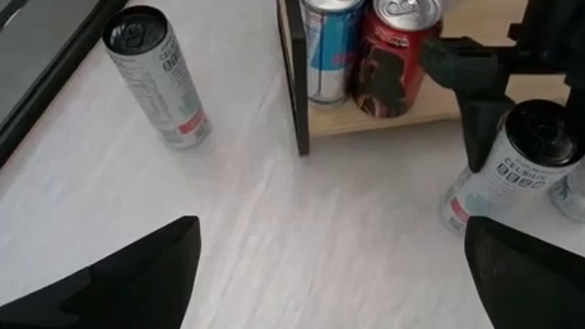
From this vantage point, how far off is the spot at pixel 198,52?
~52.1 centimetres
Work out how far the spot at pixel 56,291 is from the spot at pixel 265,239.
~35.0 centimetres
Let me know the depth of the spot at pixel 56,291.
~6.5 centimetres
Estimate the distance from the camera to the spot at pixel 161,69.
~34.1 centimetres
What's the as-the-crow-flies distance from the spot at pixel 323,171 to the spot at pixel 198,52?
~22.7 centimetres
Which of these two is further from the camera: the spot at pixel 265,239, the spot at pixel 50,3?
the spot at pixel 50,3
